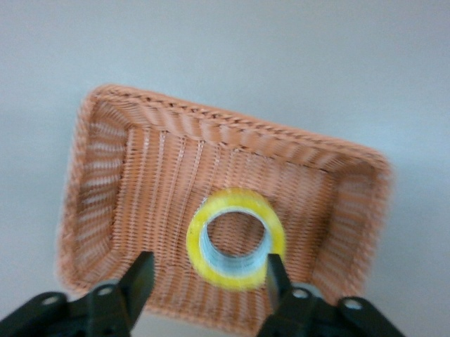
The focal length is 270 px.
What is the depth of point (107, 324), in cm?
8.5
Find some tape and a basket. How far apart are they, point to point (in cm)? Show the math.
Tape: at (233, 281), depth: about 31.1 cm
Basket: at (232, 123), depth: about 29.1 cm
Difference in the image plane: about 17.8 cm
Depth difference = 31.1 - 29.1 = 2.0 cm
Distance = sqrt(difference in the image plane^2 + depth difference^2) = sqrt(17.8^2 + 2.0^2) = 17.9 cm
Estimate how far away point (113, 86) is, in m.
0.290
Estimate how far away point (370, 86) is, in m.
0.341
